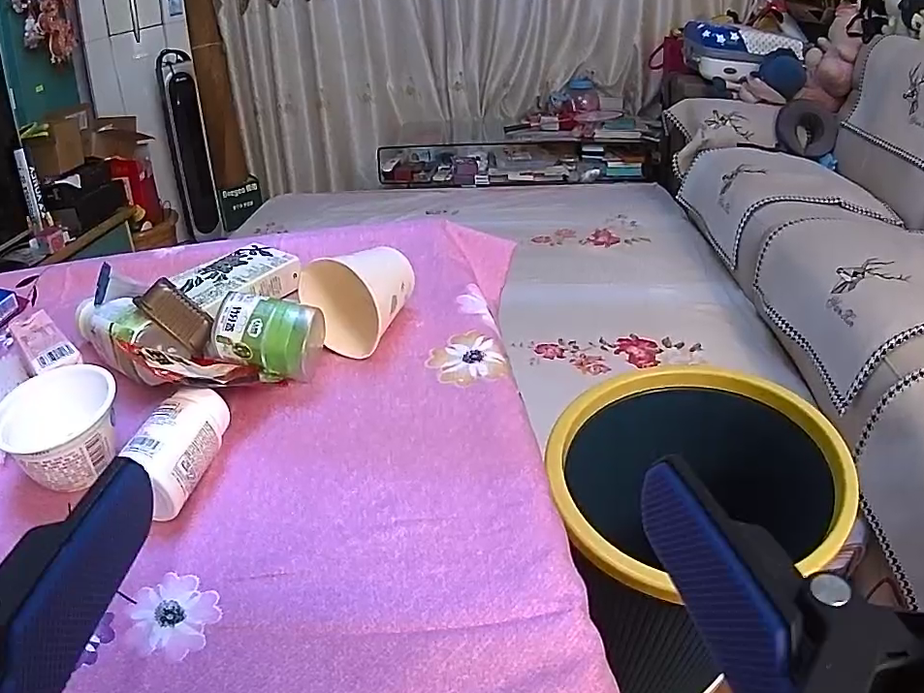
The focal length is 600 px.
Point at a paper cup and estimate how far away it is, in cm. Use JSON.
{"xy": [361, 291], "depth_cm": 43.0}
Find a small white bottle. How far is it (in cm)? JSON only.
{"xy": [177, 440], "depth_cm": 31.7}
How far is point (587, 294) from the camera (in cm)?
160.9
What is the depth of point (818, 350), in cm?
97.5
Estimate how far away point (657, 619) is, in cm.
31.5
